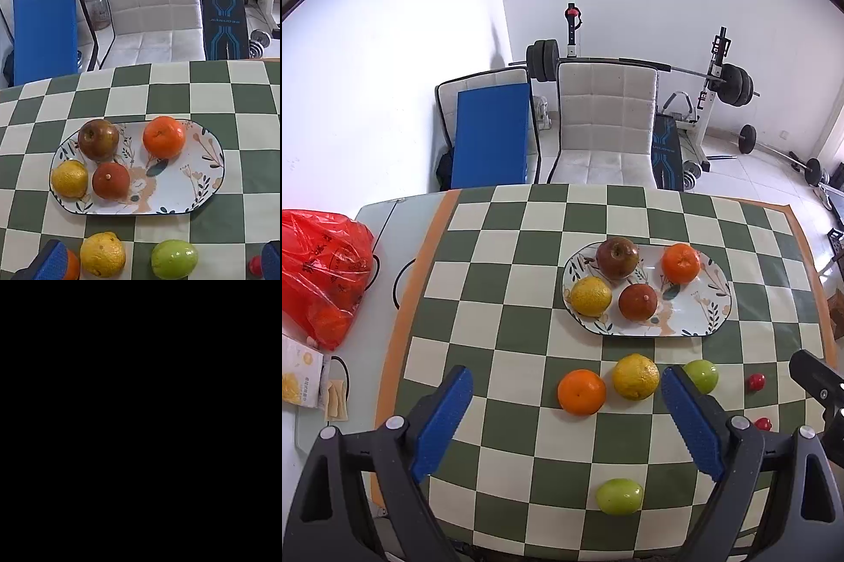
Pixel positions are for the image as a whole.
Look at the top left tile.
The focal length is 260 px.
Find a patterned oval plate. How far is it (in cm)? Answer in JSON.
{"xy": [190, 180], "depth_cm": 37.7}
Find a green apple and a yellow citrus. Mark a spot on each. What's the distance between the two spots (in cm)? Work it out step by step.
Green apple: at (174, 259), depth ~ 29.4 cm
Yellow citrus: at (102, 254), depth ~ 29.5 cm
Gap across the image ~ 8.6 cm
Depth gap = 29.5 - 29.4 = 0.1 cm
Distance = sqrt(gap across the image**2 + depth gap**2) = sqrt(8.6**2 + 0.1**2) = 8.6 cm
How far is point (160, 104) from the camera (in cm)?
45.5
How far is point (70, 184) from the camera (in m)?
0.35
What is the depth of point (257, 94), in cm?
44.2
